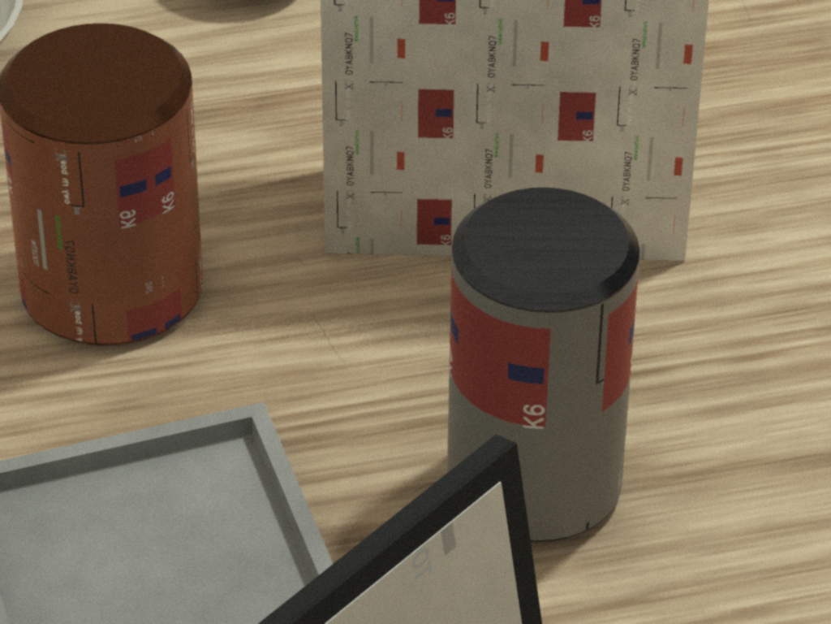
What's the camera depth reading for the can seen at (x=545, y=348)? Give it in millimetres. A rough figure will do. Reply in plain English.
It's about 998mm away.

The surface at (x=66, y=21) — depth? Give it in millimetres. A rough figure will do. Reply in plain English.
1310mm.

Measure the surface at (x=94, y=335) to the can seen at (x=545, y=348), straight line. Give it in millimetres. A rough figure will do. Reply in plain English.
They're about 222mm apart.

